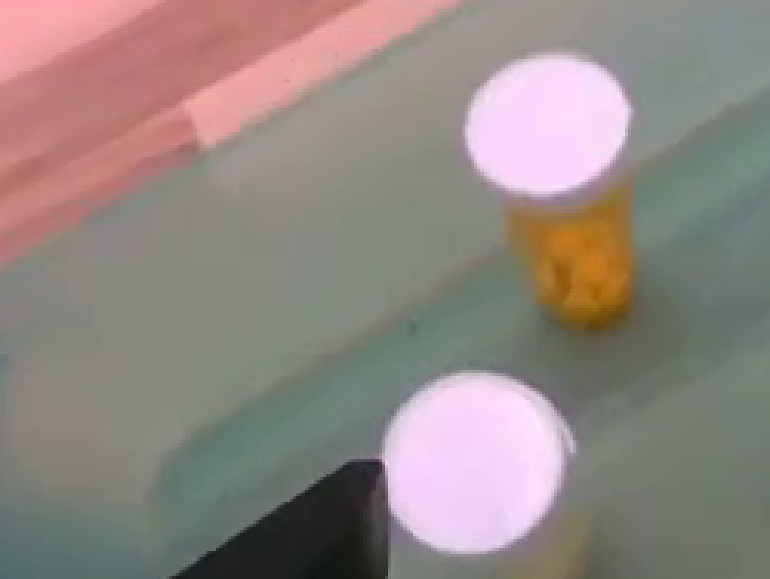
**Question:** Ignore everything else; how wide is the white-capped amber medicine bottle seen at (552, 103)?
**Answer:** 23 millimeters

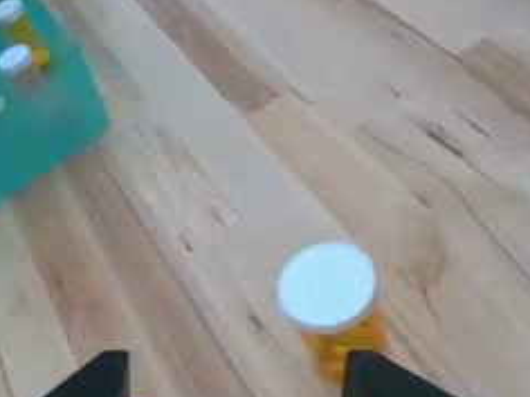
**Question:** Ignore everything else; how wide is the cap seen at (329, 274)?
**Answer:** 45 millimeters

